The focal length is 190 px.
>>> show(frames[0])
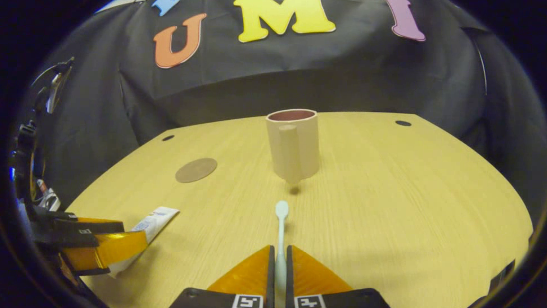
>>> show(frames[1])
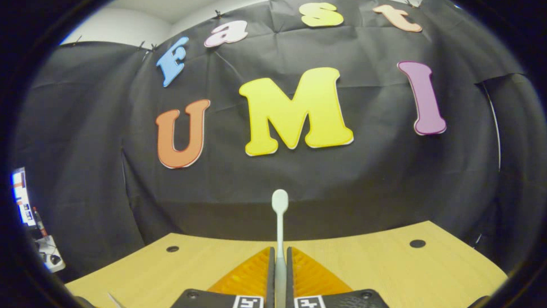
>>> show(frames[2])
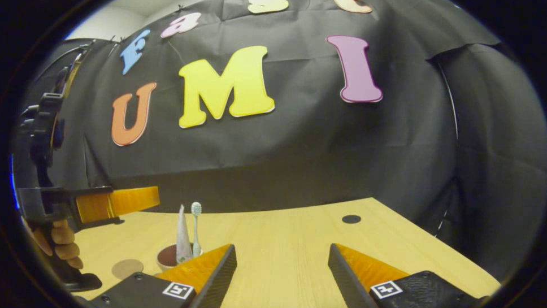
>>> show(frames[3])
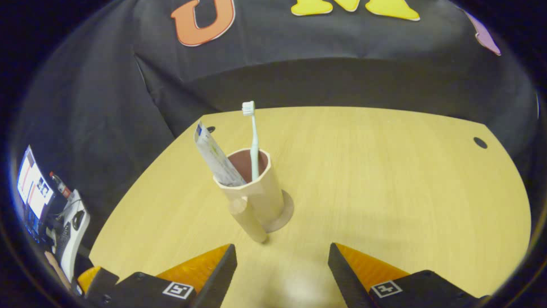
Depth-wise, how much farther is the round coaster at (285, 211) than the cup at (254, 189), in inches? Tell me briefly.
2.2 inches.
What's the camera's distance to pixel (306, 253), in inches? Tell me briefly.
Depth: 7.2 inches.
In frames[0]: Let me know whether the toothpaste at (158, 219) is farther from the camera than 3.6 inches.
Yes.
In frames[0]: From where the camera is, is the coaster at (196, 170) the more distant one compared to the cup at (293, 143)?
Yes.
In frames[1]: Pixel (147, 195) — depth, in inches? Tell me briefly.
Maybe 26.7 inches.
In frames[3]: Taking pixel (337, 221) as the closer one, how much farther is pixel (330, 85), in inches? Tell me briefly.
Estimated 8.8 inches.
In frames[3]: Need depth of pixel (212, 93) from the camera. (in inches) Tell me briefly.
21.8 inches, roughly.
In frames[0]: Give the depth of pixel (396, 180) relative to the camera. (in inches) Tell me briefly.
9.4 inches from the camera.
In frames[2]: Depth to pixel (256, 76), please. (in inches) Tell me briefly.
About 22.3 inches from the camera.
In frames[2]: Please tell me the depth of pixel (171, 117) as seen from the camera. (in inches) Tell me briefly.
Estimated at 23.2 inches.
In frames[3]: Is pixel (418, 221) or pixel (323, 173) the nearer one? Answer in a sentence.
Pixel (418, 221) is closer.
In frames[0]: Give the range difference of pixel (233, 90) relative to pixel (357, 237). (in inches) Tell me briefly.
18.3 inches behind.
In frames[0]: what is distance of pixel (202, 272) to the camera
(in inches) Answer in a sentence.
It's 5.6 inches away.
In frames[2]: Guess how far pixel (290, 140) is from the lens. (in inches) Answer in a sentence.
That's 21.4 inches.
